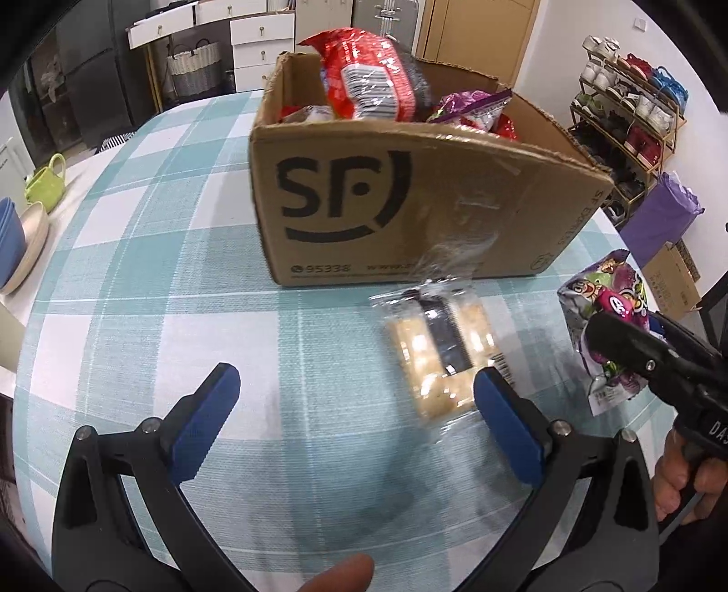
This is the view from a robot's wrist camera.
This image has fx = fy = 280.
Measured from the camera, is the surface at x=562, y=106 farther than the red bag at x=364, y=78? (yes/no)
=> yes
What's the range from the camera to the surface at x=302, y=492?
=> around 12.4 cm
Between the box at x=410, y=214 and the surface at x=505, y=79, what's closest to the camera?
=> the box at x=410, y=214
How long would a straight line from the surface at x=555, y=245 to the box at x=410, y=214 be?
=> around 13.5 cm
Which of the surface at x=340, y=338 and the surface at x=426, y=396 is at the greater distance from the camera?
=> the surface at x=340, y=338
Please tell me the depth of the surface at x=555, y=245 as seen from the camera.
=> around 18.0 cm
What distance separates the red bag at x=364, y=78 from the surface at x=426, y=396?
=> around 17.4 cm
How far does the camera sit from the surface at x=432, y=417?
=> around 15.2 cm
